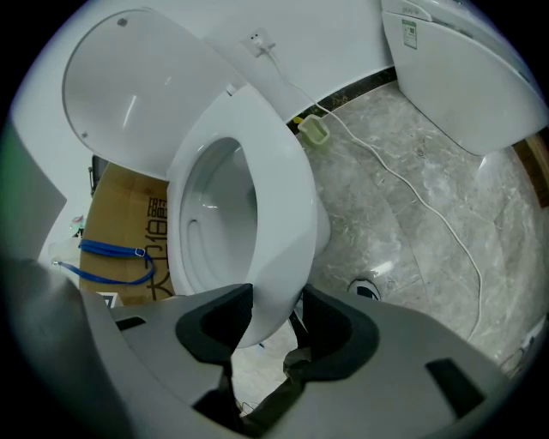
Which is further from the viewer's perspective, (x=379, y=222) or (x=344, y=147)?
(x=344, y=147)

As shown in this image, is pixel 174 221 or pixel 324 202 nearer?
pixel 174 221

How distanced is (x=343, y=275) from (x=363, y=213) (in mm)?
234

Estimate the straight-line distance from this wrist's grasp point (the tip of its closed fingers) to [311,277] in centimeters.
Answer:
42.9

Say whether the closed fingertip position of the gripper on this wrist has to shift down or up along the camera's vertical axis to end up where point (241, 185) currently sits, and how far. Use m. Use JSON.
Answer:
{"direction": "up", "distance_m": 0.164}

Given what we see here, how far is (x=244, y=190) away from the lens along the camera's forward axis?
1.359 ft

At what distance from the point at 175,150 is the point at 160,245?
0.29 metres

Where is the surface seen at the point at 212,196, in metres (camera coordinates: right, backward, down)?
(-0.194, -0.371, -0.072)

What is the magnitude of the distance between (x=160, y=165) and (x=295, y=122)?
605 millimetres

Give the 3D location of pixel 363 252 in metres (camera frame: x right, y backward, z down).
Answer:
(0.300, -0.392, 0.111)

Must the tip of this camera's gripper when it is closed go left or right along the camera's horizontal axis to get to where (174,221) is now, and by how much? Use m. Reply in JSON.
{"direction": "left", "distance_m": 0.259}

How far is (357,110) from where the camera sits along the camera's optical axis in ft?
1.51

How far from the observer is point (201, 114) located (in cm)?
22.5

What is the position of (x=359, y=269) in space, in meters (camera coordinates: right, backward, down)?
(0.288, -0.387, 0.170)

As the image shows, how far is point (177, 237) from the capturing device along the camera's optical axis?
0.922ft

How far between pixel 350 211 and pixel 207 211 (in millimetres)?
485

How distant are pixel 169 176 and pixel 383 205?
2.304 feet

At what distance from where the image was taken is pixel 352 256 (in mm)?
410

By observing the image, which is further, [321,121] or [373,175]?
[321,121]

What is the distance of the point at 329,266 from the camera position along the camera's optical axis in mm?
445

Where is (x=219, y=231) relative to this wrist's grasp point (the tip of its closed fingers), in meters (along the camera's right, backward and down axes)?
(-0.157, -0.250, -0.019)

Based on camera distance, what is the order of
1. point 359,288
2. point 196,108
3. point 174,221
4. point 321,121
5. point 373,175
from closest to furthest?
point 196,108, point 174,221, point 359,288, point 373,175, point 321,121

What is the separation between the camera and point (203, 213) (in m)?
0.35

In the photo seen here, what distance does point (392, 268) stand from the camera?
0.33 meters

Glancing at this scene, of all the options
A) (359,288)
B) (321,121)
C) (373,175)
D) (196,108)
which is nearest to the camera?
(196,108)

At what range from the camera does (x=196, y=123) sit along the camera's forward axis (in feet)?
0.78

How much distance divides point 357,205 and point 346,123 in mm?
411
